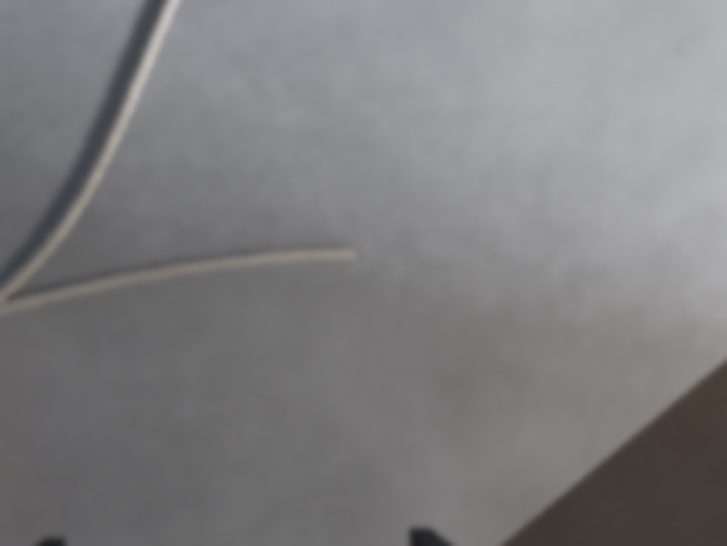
- Please estimate how far the surface at (99, 358) lies from the surface at (38, 261).
- They're about 5.8 cm apart.
- The surface at (38, 261) is how far from the camera?
- Somewhere near 42.3 cm.
- In this picture, how far from the camera is the surface at (99, 358)?
- Looks like 43.8 cm.
- How far from the camera would you say the surface at (647, 490) is?
- It's roughly 90.3 cm from the lens.
- What's the distance to the surface at (270, 369) from the camera position?
- About 45.2 cm from the camera.
- please estimate depth for the surface at (82, 278)
- It's 43.3 cm away.
- How far off is the surface at (82, 278) from the surface at (540, 409)?
- 24.8 cm or so.
